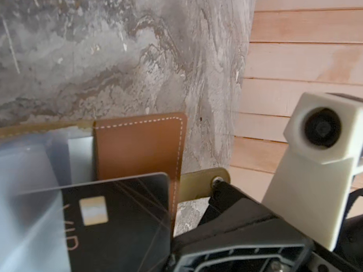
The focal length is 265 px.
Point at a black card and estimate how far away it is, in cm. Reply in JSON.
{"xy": [119, 248], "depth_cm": 11.0}
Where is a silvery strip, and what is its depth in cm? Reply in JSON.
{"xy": [79, 157], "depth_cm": 11.1}
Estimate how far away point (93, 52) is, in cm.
12.9
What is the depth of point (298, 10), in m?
0.516
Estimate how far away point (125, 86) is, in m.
0.157
